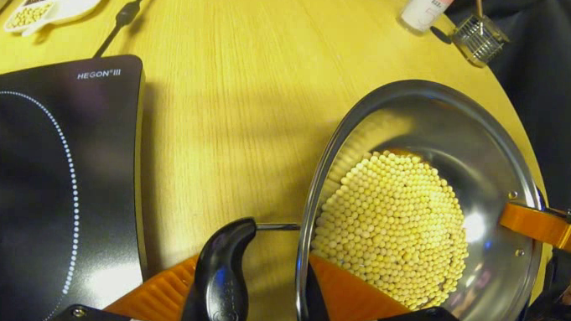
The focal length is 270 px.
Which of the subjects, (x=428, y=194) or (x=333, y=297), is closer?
(x=333, y=297)

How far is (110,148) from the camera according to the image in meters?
0.131

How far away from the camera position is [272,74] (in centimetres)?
24.1

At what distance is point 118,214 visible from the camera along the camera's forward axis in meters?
0.119

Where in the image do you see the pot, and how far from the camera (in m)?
(423, 210), 0.204 m

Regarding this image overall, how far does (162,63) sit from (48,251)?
0.658ft

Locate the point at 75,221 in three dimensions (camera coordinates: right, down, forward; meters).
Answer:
(-0.112, 0.040, 0.109)

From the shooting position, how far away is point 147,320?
0.228ft

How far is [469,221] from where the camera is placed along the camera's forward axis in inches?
8.42

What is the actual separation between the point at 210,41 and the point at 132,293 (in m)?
0.253

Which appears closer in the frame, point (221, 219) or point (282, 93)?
point (221, 219)

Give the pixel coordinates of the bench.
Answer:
(241, 91)

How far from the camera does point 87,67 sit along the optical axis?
144mm

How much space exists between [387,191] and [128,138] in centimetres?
18.8

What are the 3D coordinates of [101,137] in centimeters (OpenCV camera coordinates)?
(-10.8, -1.5, 13.1)

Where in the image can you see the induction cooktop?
[27,192]

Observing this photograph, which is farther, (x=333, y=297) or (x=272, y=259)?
(x=272, y=259)

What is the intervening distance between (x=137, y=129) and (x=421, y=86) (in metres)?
0.187

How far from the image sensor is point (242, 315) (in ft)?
0.308

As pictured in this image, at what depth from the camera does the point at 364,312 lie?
8.3 cm
